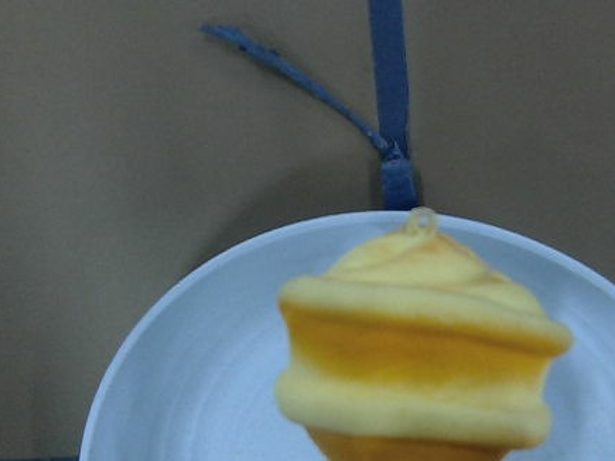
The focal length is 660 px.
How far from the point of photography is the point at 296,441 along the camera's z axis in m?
0.222

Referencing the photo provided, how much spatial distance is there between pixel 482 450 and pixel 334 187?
0.102 metres

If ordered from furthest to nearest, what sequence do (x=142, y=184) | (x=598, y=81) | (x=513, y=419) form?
1. (x=142, y=184)
2. (x=598, y=81)
3. (x=513, y=419)

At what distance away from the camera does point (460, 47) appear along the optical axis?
0.194m

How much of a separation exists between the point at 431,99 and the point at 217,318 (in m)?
0.094

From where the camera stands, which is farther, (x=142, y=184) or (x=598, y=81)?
(x=142, y=184)

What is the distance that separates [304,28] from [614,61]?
0.091m

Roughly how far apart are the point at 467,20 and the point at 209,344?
12.7 centimetres

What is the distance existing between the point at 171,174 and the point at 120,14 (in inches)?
2.02

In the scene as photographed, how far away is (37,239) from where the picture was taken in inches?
9.09

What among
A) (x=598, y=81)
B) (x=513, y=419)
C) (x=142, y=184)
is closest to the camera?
(x=513, y=419)

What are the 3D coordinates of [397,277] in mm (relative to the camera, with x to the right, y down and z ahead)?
(19, 10, 140)

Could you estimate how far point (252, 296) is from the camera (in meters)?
0.202

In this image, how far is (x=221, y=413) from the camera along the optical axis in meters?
0.225

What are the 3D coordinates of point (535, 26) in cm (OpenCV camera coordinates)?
(6.6, -5.9, 18.9)

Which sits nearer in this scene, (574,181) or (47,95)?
(574,181)

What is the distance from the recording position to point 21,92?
22.4 cm

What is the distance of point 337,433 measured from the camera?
0.129m

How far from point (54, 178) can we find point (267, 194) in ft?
0.238

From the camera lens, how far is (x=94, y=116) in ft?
0.721

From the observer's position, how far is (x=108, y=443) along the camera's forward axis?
0.693 ft

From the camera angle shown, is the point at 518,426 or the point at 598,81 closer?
the point at 518,426

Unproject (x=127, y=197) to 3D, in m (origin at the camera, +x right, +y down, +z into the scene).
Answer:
(-0.059, -0.011, 0.222)
